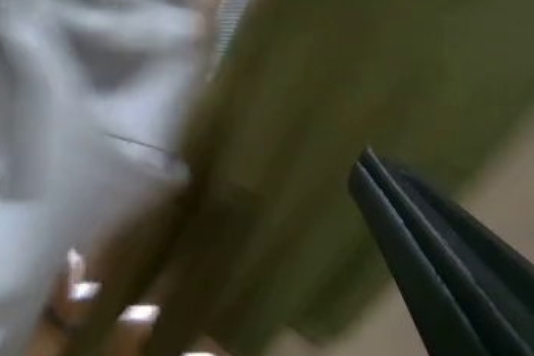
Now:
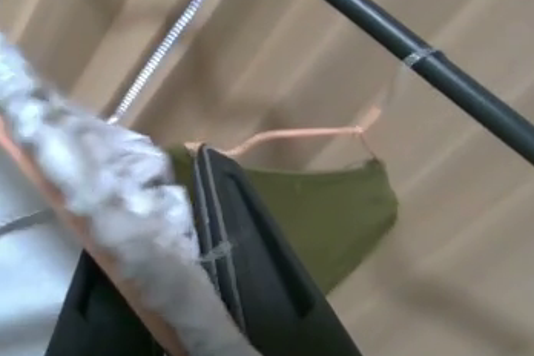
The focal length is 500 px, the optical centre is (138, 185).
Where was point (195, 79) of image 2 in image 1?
out of view
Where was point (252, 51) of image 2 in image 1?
out of view
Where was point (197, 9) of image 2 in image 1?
out of view
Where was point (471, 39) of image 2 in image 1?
out of view
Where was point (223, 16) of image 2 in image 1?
out of view
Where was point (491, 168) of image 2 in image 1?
out of view
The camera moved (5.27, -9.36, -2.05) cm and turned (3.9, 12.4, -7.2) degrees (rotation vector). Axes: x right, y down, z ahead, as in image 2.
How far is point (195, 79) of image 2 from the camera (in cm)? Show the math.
In image 1: out of view, so can't triangulate
Depth by eye ≈ 69.5 cm
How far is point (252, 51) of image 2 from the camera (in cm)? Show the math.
In image 1: out of view, so can't triangulate
Depth by eye ≈ 65.0 cm
